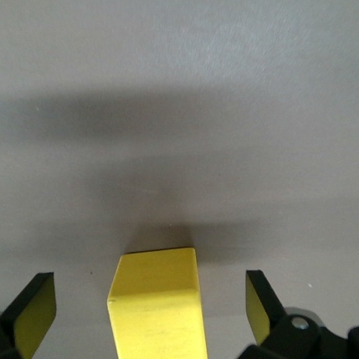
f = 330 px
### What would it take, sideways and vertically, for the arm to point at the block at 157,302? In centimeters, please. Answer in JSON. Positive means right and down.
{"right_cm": 0.3, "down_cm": 1.9}

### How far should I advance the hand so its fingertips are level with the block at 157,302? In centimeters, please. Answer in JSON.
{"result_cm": 0.8}

